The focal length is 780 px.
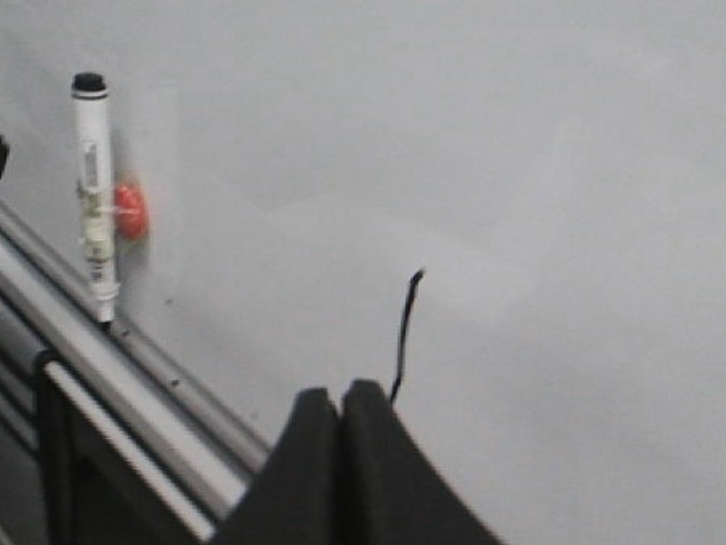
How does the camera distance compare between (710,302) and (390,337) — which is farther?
(390,337)

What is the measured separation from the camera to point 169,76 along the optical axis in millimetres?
329

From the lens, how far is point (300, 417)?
100 millimetres

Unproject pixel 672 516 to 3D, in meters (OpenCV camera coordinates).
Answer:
(0.086, 0.068, 0.226)

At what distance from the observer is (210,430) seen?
1.316 ft

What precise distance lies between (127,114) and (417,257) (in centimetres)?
17.6

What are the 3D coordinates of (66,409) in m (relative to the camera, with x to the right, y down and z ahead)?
(-0.216, 0.099, 0.575)

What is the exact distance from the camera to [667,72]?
0.189 meters

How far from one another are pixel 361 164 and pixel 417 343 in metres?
0.066

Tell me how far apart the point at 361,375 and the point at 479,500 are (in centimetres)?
6.2

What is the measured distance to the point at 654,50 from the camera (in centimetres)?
18.9

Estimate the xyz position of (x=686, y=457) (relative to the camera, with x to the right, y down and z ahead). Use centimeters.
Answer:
(8.6, 4.9, 21.7)

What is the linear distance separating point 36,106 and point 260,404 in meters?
0.211

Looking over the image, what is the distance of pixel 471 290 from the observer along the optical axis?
251 millimetres

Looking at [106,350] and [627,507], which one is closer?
[627,507]

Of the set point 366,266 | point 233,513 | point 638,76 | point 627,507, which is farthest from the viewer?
point 366,266

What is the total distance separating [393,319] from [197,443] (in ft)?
0.625

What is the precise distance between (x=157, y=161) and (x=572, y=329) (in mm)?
210

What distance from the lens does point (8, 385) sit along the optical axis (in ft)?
1.980

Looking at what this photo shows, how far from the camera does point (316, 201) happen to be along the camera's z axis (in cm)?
28.9

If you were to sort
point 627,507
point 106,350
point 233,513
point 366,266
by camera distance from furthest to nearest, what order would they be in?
point 106,350
point 366,266
point 627,507
point 233,513

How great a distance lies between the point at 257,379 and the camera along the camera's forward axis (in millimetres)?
354

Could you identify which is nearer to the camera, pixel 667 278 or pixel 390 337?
pixel 667 278
